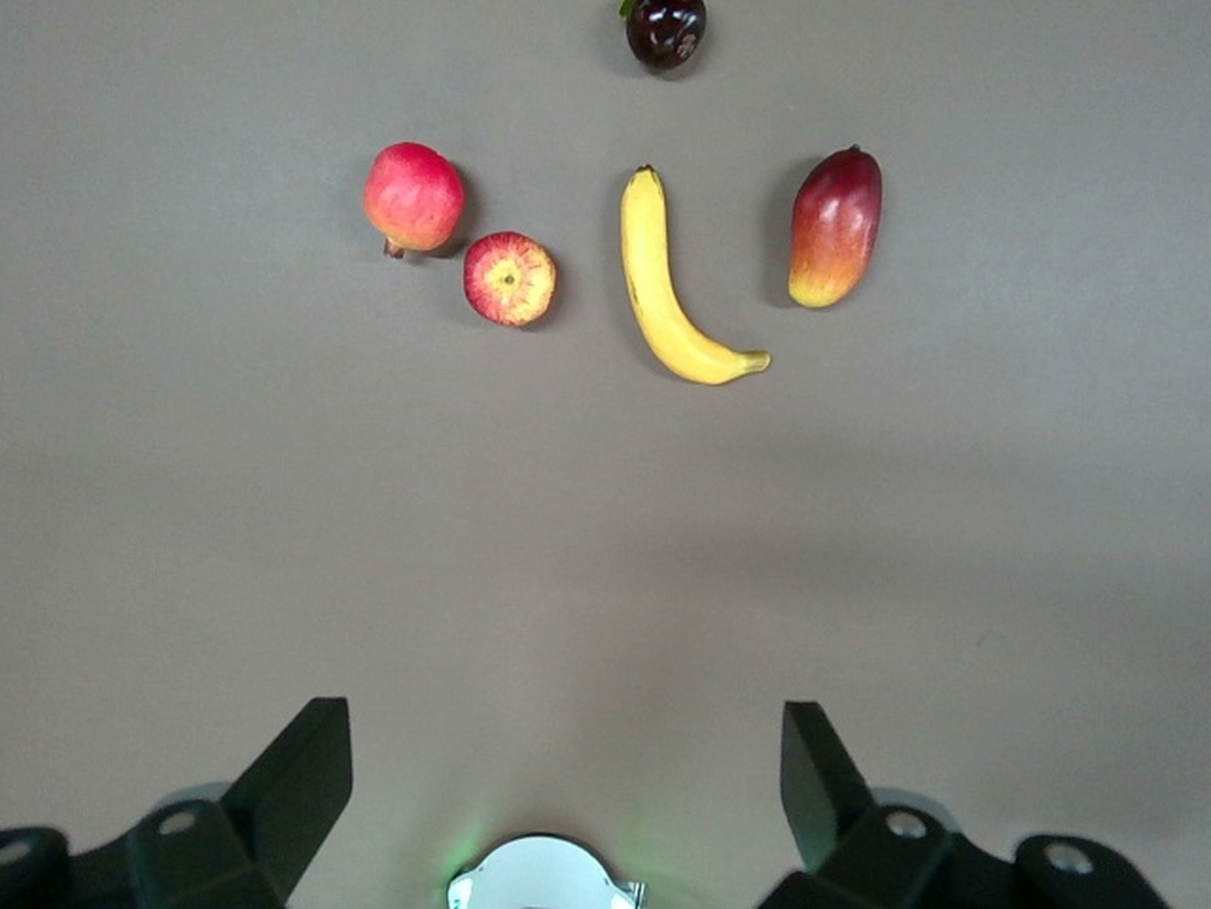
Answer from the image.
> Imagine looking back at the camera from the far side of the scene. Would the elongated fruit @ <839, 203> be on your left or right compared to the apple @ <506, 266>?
left
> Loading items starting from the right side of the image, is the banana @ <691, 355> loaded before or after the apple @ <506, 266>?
before
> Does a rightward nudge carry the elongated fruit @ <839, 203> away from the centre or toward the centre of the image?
away from the centre
